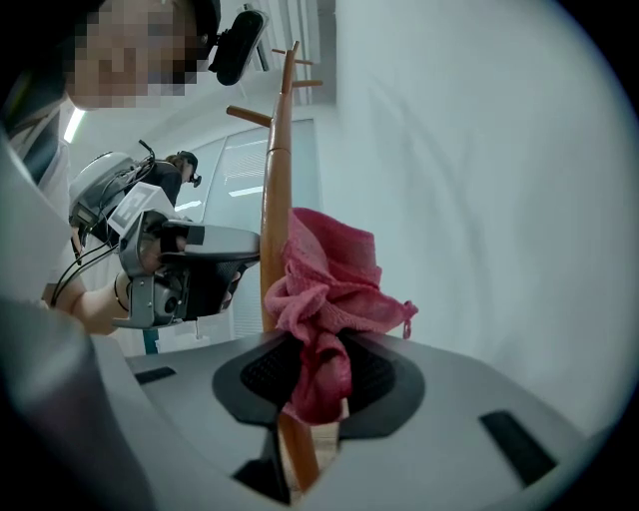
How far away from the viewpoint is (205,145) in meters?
1.17

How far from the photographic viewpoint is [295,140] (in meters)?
1.14

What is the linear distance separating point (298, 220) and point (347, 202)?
0.99 m

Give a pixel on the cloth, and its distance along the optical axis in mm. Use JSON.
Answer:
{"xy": [329, 279], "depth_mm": 98}

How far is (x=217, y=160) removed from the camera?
1.12m

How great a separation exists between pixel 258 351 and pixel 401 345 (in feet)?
0.24

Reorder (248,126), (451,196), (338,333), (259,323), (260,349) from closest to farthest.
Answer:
1. (260,349)
2. (338,333)
3. (451,196)
4. (259,323)
5. (248,126)

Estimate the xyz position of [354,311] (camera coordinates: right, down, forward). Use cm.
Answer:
(2.4, 4.0, 10.0)

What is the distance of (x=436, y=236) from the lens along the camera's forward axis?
1.009 feet

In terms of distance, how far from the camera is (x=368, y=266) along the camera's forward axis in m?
0.10

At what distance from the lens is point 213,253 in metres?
0.12

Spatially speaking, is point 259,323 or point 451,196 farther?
point 259,323

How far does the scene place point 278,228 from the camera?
0.14 m

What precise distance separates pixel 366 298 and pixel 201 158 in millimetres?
1922

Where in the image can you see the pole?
[274,201]

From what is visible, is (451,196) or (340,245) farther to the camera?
(451,196)

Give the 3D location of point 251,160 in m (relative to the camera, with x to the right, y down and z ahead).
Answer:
(-0.601, -0.808, 1.107)

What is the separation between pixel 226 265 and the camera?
14.2cm

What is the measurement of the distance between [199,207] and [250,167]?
551 millimetres
